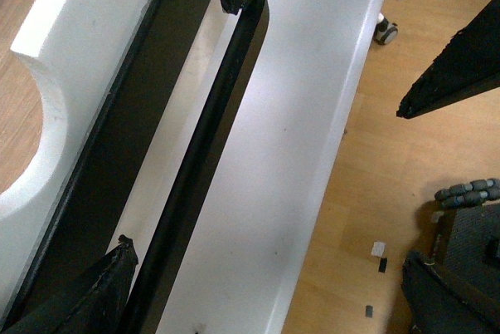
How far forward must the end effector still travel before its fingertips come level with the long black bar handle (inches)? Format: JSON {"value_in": 0.5}
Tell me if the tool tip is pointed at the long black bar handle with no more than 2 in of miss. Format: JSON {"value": true}
